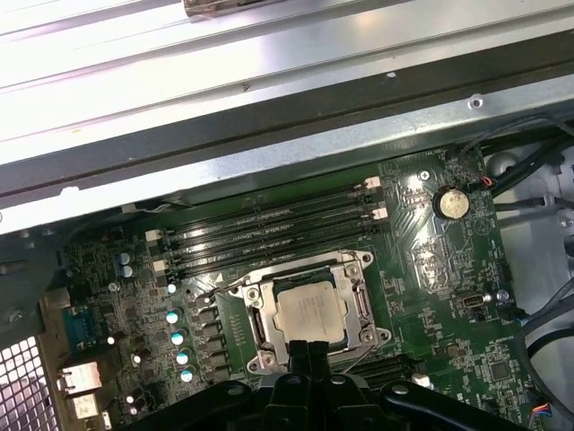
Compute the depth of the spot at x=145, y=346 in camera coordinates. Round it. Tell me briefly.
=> 25 cm or so.
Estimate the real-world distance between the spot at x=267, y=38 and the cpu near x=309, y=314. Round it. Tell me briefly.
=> About 21 cm.
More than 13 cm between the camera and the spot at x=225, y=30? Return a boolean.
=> True
